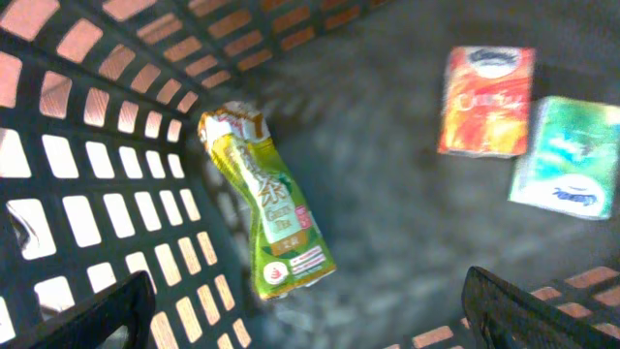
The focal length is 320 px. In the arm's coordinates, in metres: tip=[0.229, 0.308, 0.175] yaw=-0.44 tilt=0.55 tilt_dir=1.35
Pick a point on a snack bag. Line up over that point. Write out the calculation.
Snack bag: pixel (292, 256)
Spot straight below the gripper: (336, 233)
Error right in the picture ≈ -0.025 m
Error up in the picture ≈ -0.008 m
Picture right, in the arm's axes = (cos(yaw), sin(yaw)) = (cos(-0.44), sin(-0.44)) = (0.905, -0.426)
Picture up, in the arm's axes = (-sin(yaw), cos(yaw)) = (0.426, 0.905)
Move = error right * picture right + error up * picture up = -0.025 * (0.905, -0.426) + (-0.008) * (0.426, 0.905) = (-0.026, 0.003) m
Target = tip + move = (0.229, 0.308) + (-0.026, 0.003) = (0.203, 0.311) m
Length of the move = sqrt((-0.026)^2 + 0.003^2) = 0.026 m
Already lined up (within 0.02 m)? 0.026 >= 0.02, so no
